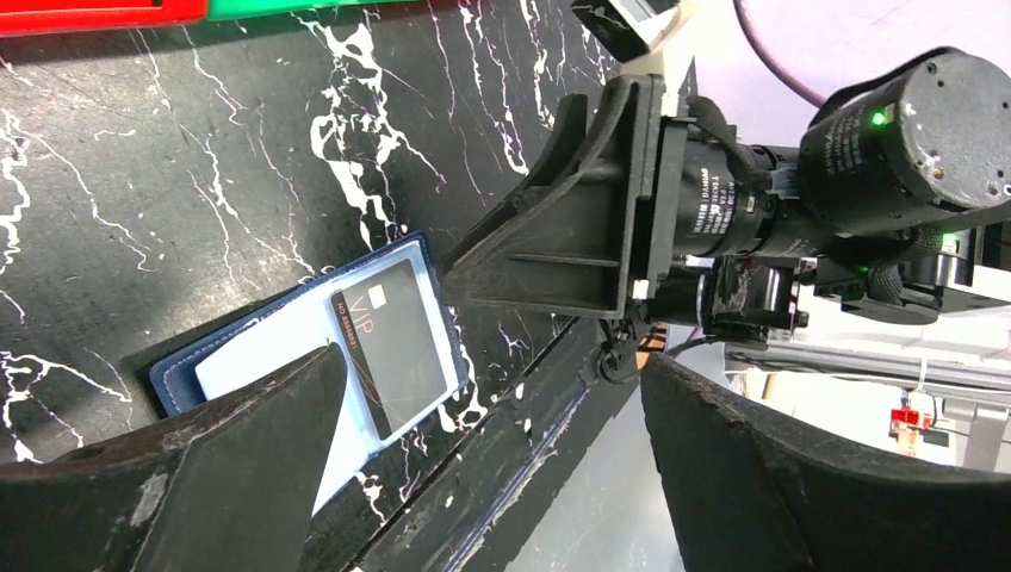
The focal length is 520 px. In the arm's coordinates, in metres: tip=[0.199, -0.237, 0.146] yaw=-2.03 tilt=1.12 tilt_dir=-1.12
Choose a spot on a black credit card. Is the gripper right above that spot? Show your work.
Black credit card: pixel (384, 324)
Spot straight below the gripper: (271, 316)
Gap right in the picture: about 0.061 m
Gap up in the picture: about -0.011 m
Picture right, in the arm's axes = (cos(yaw), sin(yaw)) = (cos(-2.03), sin(-2.03)) = (-0.443, -0.896)
Picture up, in the arm's axes = (-sin(yaw), cos(yaw)) = (0.896, -0.443)
Move = gap right * picture right + gap up * picture up = 0.061 * (-0.443, -0.896) + (-0.011) * (0.896, -0.443) = (-0.037, -0.050) m
Goal = tip + move = (0.199, -0.237) + (-0.037, -0.050) = (0.162, -0.287) m
Length of the move = sqrt((-0.037)^2 + (-0.050)^2) = 0.062 m
Lined up (within 0.02 m)? 0.062 >= 0.02, so no
